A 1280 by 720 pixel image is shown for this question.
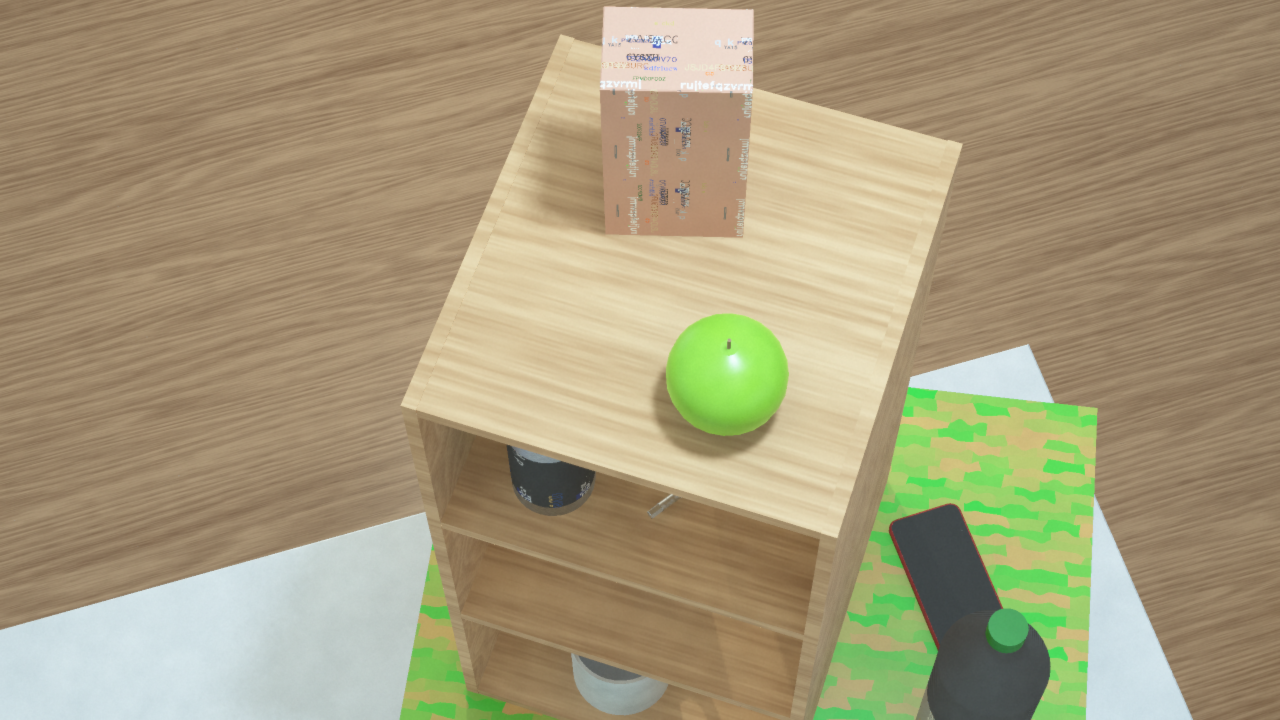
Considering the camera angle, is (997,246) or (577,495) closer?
(577,495)

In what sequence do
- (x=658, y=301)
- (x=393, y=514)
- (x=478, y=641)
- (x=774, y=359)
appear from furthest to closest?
(x=393, y=514) → (x=478, y=641) → (x=658, y=301) → (x=774, y=359)

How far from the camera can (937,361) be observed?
3.040 meters

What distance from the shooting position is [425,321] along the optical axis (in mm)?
3075

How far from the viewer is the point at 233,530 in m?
2.929

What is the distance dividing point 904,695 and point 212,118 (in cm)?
168.5

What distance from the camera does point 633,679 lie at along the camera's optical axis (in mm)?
1857

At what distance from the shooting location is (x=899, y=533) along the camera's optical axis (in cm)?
200.9

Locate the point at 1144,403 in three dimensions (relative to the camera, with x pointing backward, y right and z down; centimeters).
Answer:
(-300.7, 69.2, 6.0)

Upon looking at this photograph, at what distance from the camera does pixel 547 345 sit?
4.815 ft

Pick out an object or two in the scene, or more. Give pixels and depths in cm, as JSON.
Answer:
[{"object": "bottle", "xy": [987, 670], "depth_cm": 167.1}]

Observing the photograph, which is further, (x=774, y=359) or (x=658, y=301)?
(x=658, y=301)

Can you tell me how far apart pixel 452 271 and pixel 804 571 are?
62.74 inches

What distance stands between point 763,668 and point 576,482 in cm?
27.8

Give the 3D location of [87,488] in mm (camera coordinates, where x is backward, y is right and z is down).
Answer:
(-2959, -745, 173)

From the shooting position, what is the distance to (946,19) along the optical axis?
3.309m

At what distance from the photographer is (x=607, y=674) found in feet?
6.369

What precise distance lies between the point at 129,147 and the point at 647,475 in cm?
198.0
